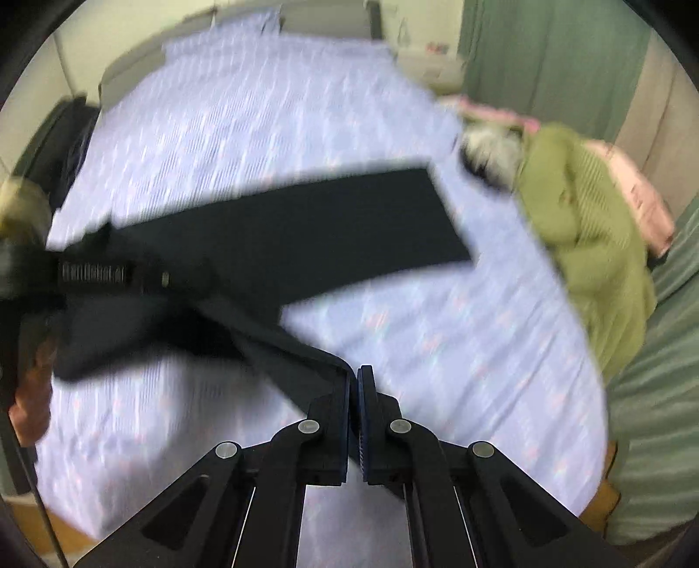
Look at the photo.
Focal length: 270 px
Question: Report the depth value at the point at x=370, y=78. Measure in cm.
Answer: About 58.1 cm

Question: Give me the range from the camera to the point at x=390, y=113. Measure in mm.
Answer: About 450 mm

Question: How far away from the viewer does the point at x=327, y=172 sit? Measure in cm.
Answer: About 36.3 cm

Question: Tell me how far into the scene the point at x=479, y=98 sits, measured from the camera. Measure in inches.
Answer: About 44.9 in

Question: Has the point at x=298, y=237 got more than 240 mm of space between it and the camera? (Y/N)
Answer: Y

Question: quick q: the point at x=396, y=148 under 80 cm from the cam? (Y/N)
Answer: Y

